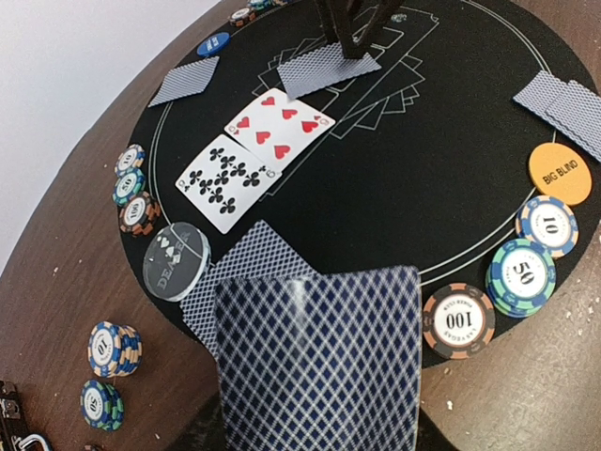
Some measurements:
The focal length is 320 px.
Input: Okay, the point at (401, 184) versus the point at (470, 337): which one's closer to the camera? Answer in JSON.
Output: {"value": "point at (470, 337)"}
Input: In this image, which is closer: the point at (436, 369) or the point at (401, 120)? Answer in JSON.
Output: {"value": "point at (436, 369)"}
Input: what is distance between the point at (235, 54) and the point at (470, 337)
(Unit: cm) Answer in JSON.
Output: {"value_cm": 36.1}
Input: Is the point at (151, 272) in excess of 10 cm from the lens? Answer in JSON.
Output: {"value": true}
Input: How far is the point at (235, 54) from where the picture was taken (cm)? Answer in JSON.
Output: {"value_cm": 32.3}
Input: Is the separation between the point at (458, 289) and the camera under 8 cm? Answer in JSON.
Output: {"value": false}
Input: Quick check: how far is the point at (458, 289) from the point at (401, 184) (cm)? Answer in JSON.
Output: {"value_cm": 7.8}
